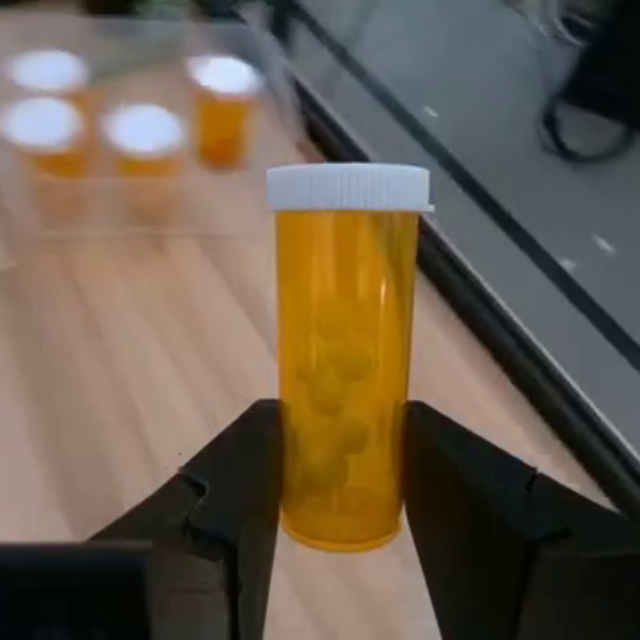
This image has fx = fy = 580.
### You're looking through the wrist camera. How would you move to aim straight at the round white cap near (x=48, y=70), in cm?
17.4 to the left, 8.0 up

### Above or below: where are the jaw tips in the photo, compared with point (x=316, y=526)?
above

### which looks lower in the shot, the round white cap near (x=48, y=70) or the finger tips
the finger tips

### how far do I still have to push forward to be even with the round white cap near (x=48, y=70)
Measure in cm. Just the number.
32.1

